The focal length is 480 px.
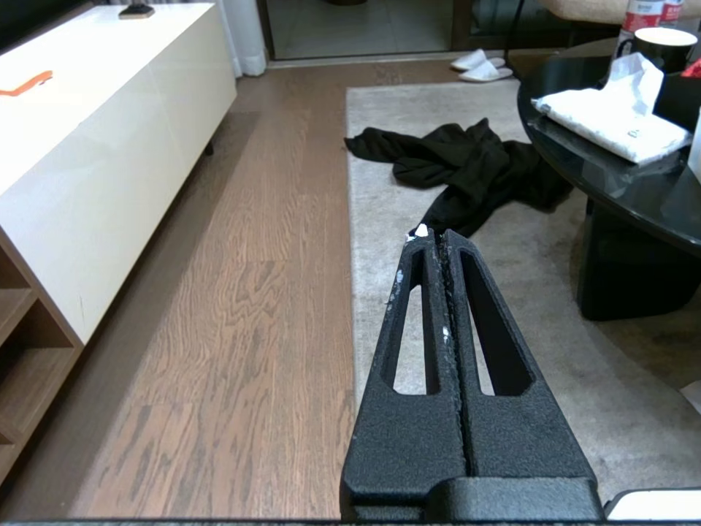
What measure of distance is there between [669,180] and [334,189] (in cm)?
93.3

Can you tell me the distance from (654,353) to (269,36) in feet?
6.626

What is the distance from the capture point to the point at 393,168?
138.4 cm

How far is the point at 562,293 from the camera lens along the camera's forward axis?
995 millimetres

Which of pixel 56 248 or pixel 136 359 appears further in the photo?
pixel 136 359

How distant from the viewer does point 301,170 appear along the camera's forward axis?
57.62 inches

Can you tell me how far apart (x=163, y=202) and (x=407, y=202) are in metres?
0.602

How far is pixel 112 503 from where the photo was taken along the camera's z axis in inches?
30.49

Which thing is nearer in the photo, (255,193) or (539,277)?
(539,277)

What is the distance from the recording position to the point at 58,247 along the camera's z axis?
2.564 feet

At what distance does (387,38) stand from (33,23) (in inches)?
58.04

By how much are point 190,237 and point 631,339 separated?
103.9 centimetres

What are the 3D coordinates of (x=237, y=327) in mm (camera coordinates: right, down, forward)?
(-232, 135, 1018)

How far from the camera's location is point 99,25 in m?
1.208

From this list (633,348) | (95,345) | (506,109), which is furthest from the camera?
(506,109)

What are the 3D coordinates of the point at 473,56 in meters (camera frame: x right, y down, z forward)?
(0.532, -0.891, 2.025)

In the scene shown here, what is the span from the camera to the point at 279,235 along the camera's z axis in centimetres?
123.4

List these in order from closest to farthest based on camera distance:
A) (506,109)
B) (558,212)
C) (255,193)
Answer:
(558,212) → (255,193) → (506,109)

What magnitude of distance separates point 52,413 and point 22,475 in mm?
109

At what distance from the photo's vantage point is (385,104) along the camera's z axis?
1.798 m

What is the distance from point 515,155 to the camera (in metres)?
1.356

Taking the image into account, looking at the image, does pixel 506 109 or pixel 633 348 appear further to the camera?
pixel 506 109

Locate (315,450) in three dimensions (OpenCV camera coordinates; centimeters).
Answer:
(-5.7, 31.4, 80.4)
